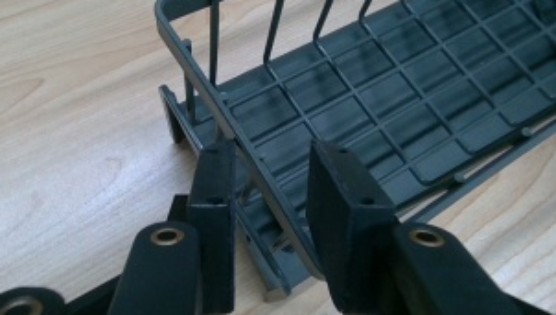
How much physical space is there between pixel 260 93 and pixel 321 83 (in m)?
0.036

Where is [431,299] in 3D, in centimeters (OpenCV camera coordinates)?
(2.2, 2.0, 6.0)

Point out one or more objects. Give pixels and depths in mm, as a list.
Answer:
- basket [413,104]: 212 mm

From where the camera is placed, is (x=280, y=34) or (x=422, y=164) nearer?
(x=422, y=164)

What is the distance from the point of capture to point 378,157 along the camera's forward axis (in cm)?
20.6

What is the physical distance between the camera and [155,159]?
19.9cm

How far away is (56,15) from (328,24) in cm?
16.3

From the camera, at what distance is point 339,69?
0.212m

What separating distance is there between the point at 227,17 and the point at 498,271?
0.200m

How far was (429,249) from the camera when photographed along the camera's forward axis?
7.0cm

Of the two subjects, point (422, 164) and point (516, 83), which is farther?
point (516, 83)

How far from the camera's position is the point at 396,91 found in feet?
0.731

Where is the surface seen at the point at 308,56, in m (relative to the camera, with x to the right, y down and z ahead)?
(0.016, -0.055, 0.220)

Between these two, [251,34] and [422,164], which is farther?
[251,34]

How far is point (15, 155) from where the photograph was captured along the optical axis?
0.187m

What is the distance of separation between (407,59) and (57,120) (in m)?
0.194

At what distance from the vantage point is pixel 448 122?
0.703 ft

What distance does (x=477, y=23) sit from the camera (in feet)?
0.783
